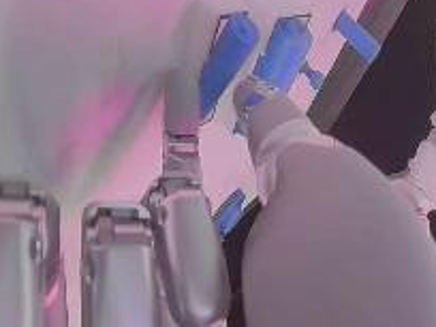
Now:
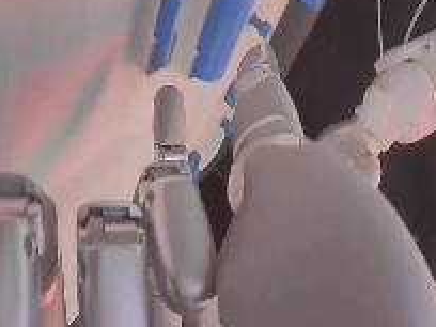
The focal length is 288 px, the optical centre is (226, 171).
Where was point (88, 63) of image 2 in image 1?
[126, 113]
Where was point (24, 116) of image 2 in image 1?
[60, 160]
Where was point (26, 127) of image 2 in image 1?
[62, 170]
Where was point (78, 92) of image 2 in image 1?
[115, 140]
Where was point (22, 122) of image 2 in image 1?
[58, 166]
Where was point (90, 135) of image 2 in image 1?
[128, 178]
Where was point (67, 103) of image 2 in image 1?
[104, 150]
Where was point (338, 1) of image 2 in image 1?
[397, 46]
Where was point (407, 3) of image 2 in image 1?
out of view
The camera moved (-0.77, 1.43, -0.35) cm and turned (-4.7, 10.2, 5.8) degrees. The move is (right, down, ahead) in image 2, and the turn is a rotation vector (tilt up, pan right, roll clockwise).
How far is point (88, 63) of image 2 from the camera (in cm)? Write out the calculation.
Same point in image 1: (126, 113)
Lens distortion: too large to triangulate
Depth ~ 12.1 cm
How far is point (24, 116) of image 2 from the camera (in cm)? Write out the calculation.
Same point in image 1: (60, 160)
Lens distortion: too large to triangulate
Depth ~ 10.2 cm
